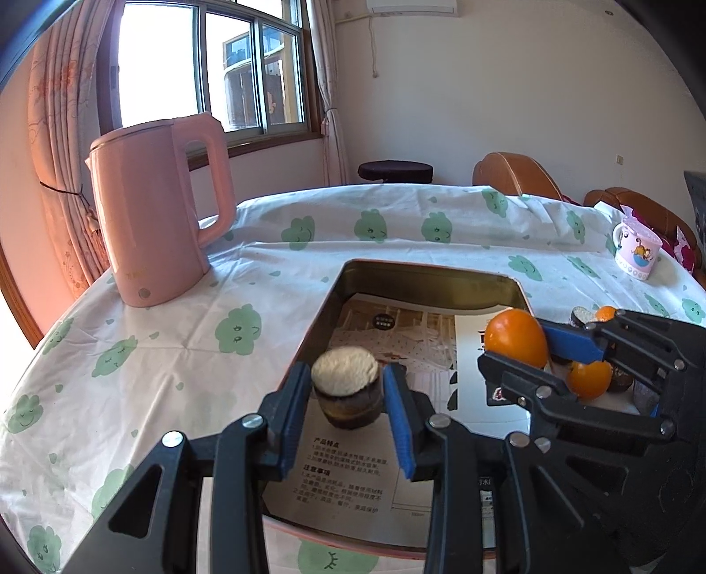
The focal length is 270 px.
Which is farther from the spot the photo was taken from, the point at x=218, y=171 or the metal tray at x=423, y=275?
The point at x=218, y=171.
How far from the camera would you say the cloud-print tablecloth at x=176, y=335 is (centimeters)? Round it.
Around 22 cm.
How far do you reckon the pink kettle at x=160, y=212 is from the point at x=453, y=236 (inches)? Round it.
Around 15 in.
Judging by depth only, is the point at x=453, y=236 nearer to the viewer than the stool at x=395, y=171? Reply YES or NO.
YES.
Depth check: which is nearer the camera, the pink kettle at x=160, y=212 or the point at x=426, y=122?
The pink kettle at x=160, y=212.
